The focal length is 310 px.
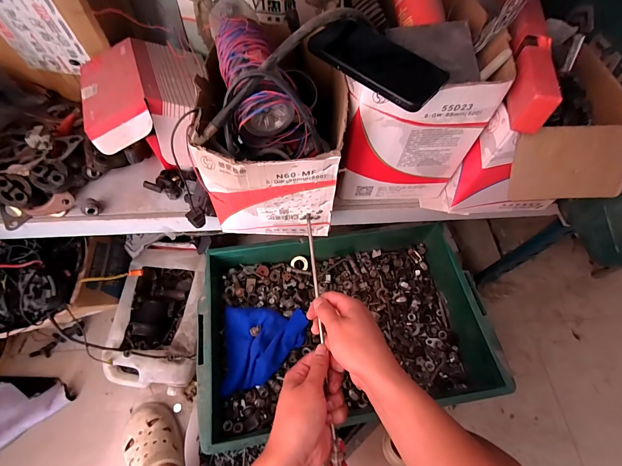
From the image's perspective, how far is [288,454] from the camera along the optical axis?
312mm

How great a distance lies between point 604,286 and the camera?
3.138 ft

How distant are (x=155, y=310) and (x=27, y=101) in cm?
53.9

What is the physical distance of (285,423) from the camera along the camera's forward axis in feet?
1.084

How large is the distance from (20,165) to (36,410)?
2.036 ft

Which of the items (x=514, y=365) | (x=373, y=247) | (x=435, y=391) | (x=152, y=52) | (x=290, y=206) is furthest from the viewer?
(x=514, y=365)

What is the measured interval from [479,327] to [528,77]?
44.4 cm

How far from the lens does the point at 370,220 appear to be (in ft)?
1.913

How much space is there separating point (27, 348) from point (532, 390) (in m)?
1.367

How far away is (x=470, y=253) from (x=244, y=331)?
781 mm

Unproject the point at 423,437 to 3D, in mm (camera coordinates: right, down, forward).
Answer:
(112, 203, 304)

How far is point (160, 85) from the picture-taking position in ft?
1.540

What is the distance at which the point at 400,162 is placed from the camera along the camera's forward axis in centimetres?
46.9

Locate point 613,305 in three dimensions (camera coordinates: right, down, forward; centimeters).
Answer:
(91.6, 21.9, 92.6)

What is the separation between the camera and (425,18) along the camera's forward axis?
42.9 cm

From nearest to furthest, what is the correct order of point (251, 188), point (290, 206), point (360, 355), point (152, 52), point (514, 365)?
point (360, 355) < point (251, 188) < point (290, 206) < point (152, 52) < point (514, 365)

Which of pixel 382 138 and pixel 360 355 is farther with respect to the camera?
pixel 382 138

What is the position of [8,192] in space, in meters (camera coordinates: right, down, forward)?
(-0.483, -0.065, 0.489)

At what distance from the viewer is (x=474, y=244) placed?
1.013 m

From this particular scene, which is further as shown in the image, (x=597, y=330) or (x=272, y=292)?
(x=597, y=330)

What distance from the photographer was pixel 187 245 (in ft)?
2.665

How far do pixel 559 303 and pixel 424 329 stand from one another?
1.868 feet

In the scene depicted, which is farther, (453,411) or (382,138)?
(453,411)
